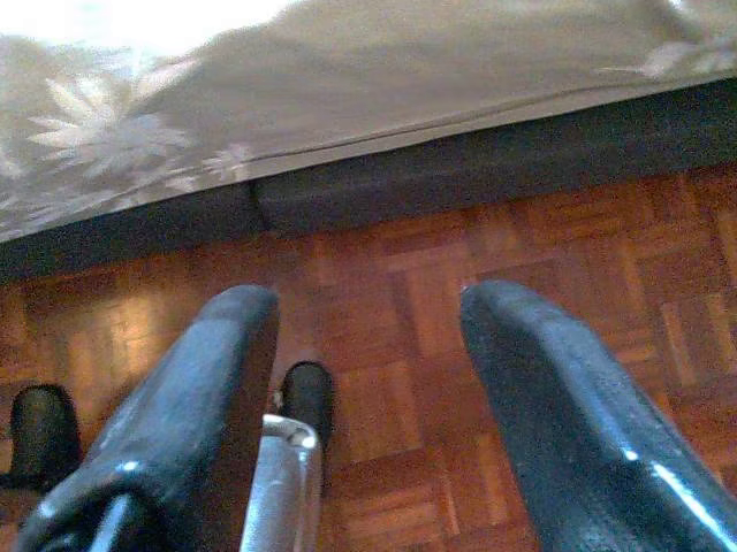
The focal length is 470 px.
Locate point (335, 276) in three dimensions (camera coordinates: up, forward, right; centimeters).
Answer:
(-0.9, 68.4, -4.7)

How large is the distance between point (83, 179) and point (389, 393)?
480 mm

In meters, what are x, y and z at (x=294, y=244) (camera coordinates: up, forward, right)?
(0.038, 0.682, -0.108)

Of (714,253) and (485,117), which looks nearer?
(485,117)

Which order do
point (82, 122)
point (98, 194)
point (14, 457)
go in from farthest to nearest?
point (14, 457)
point (98, 194)
point (82, 122)

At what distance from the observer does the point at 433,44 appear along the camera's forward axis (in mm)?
322

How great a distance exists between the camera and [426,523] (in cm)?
66.9

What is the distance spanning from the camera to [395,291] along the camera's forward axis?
68.7 centimetres

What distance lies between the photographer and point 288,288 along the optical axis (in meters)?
0.682

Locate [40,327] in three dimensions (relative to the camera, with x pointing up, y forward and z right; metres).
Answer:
(-0.082, 0.667, -0.472)

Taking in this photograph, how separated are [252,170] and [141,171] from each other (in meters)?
0.098

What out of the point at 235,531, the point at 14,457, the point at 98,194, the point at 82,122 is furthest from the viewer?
the point at 14,457

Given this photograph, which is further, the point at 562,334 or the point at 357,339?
the point at 357,339

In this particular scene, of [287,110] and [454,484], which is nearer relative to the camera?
[287,110]

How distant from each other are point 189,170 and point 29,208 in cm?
13.0

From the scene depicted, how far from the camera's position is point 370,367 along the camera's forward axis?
26.86 inches

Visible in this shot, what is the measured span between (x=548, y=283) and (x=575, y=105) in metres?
0.320

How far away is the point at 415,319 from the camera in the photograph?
0.687 meters

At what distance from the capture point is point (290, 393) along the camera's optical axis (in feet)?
2.133

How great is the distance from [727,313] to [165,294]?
850 mm

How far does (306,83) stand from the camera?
330mm

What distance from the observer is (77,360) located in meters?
0.669

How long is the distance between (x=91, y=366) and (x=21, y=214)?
0.355 metres
